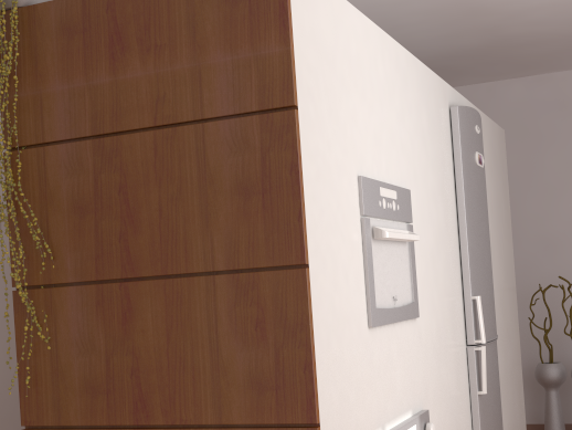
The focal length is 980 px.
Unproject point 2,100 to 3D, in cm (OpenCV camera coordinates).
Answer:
(-82, -33, 281)

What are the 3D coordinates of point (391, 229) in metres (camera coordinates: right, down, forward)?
(0.34, 0.05, 3.22)

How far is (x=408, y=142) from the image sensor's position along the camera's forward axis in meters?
3.60

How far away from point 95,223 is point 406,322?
1.21 metres

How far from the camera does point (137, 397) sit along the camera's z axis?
8.57ft

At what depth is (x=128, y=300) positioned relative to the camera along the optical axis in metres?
2.63

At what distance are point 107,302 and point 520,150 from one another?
482cm

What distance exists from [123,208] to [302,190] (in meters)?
0.52

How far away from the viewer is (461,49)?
235 inches

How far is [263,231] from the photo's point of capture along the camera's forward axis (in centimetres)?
250

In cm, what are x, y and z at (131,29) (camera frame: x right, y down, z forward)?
(-42, -50, 267)

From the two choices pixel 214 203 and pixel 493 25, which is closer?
pixel 214 203

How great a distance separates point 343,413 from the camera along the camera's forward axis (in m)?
2.63

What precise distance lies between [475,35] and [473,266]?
182cm

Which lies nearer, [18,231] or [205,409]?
[205,409]

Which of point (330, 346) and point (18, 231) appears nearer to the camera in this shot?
point (330, 346)

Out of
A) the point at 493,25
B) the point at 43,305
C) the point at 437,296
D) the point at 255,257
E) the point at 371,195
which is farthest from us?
the point at 493,25

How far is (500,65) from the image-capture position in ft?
21.4

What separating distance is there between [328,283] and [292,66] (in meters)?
0.57

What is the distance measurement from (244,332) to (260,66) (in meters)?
0.68

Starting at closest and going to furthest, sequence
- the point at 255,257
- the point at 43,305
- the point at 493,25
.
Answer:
the point at 255,257, the point at 43,305, the point at 493,25

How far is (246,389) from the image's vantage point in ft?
8.20

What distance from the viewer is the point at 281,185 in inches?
98.1
